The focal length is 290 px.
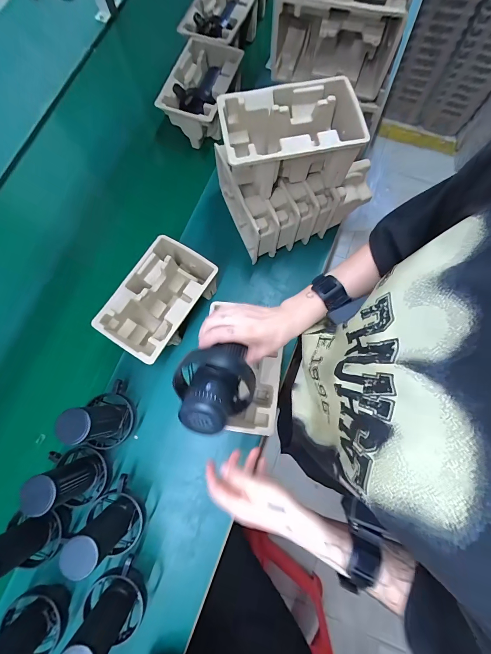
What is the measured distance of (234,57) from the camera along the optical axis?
0.683 metres

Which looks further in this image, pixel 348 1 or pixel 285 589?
pixel 285 589

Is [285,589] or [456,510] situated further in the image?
[285,589]

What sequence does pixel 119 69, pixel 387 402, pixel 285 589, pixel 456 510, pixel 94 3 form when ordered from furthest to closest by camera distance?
1. pixel 285 589
2. pixel 119 69
3. pixel 94 3
4. pixel 387 402
5. pixel 456 510

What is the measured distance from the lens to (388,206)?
4.911ft

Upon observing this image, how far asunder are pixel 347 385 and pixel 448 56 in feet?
6.229

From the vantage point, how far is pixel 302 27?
0.557 metres

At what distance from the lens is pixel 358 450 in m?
0.257

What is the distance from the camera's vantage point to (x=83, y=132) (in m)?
1.142

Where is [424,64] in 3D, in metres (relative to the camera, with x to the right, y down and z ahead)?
(0.831, -1.217, 1.341)

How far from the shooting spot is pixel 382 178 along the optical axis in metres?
1.486

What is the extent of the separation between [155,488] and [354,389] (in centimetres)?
49.1

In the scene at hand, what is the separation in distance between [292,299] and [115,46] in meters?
1.086

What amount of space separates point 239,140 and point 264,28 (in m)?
0.622

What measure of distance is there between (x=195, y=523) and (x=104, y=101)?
1.376 metres

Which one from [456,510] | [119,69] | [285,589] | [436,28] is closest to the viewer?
[456,510]

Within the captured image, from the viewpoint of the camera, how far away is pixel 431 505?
0.620 ft

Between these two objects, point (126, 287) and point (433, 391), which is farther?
point (126, 287)

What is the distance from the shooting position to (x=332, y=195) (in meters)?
0.570

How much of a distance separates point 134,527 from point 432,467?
52.4 centimetres

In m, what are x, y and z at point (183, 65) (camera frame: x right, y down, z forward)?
(-0.151, -0.639, 0.705)

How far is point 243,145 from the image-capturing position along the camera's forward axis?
20.35 inches

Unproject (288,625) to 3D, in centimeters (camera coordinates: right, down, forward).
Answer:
(10.0, 69.4, 67.1)
